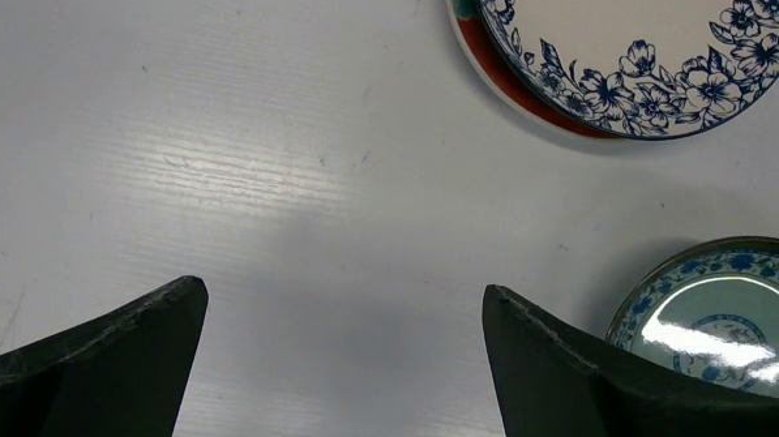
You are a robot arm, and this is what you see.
<question>side-to-side offset of the floral plate located at (623, 9) from fingertips
Tell me briefly.</question>
<answer>15.9 cm right to line up with the floral plate located at (623, 9).</answer>
<question>To grab the red-and-teal plate located at (492, 48), do I steer left or right? Tell me briefly.</question>
<answer>Going by the photo, right.</answer>
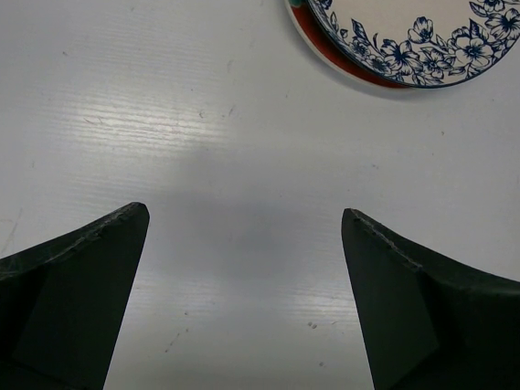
<question>side-to-side offset of the teal-and-red plate located at (323, 42) from fingertips
Tell me briefly.</question>
<answer>5.8 cm right to line up with the teal-and-red plate located at (323, 42).</answer>
<question>To grab the floral plate located at (421, 2), do I steer left or right? Tell me briefly.</question>
<answer>Going by the photo, right.</answer>
